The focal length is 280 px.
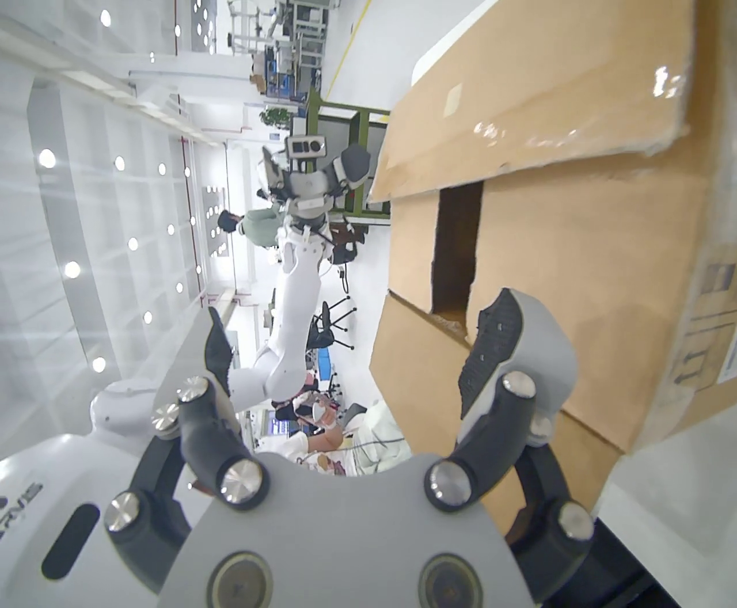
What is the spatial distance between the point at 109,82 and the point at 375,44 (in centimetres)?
407.4

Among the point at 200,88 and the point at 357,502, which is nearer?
the point at 357,502

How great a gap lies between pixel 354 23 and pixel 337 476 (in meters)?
4.353

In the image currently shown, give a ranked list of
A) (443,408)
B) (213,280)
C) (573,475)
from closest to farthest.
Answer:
1. (573,475)
2. (443,408)
3. (213,280)

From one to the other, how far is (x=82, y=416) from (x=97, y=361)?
82.0 centimetres

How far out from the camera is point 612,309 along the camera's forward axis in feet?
0.362

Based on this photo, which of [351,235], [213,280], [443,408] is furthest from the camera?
[213,280]

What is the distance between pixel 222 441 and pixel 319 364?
15.141ft

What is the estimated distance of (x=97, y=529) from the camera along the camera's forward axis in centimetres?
23.8

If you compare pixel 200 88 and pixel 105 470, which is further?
pixel 200 88

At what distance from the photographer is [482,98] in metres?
0.166

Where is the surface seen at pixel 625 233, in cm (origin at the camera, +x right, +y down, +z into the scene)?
(11.3, -2.7, 10.4)

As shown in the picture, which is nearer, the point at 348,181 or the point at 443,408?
the point at 443,408

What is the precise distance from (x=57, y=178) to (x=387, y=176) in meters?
5.210

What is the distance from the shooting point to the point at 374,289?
2.789 meters

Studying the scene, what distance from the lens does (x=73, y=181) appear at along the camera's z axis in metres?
3.567

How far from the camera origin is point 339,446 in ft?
3.807

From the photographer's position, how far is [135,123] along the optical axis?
14.839ft

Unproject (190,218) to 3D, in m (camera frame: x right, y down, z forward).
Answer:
(-3.669, -1.754, 6.015)

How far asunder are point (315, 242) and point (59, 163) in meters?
5.150

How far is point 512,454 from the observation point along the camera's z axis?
0.060m

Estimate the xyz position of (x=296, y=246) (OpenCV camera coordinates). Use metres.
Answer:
(-0.097, -0.082, 0.450)

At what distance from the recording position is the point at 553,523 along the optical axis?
0.185ft
